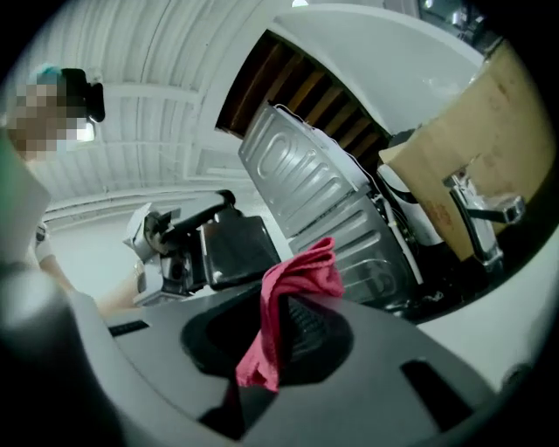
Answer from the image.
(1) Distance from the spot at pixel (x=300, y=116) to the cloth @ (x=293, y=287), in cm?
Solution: Roughly 185.6 centimetres
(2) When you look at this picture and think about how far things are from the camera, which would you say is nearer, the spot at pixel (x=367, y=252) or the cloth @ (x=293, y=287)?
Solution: The cloth @ (x=293, y=287)
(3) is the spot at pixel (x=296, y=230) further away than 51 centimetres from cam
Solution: Yes
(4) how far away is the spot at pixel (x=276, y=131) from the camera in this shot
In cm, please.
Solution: Roughly 69.6 centimetres
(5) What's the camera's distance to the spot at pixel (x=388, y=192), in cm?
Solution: Roughly 100.9 centimetres
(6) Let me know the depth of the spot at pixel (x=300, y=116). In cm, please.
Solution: Roughly 133.6 centimetres
